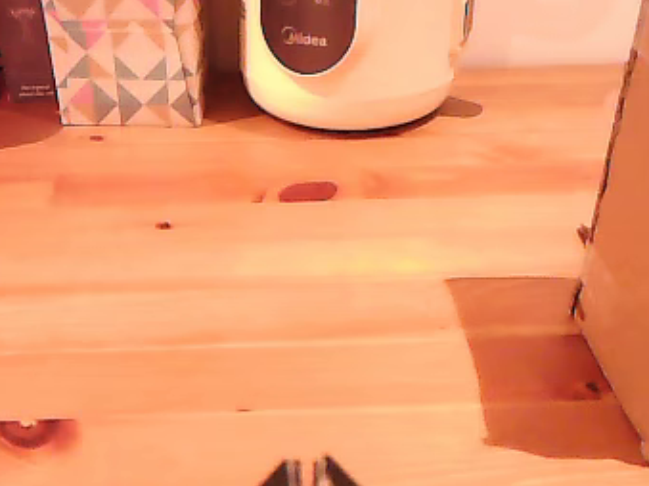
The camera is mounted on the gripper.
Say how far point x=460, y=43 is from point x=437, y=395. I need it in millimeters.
318 millimeters
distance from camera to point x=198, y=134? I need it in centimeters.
60.0 centimeters
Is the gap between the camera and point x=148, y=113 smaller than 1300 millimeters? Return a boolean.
True
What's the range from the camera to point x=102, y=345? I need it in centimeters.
38.9 centimeters
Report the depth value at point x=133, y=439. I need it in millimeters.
336 millimeters
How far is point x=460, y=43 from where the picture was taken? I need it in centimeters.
60.5 centimeters
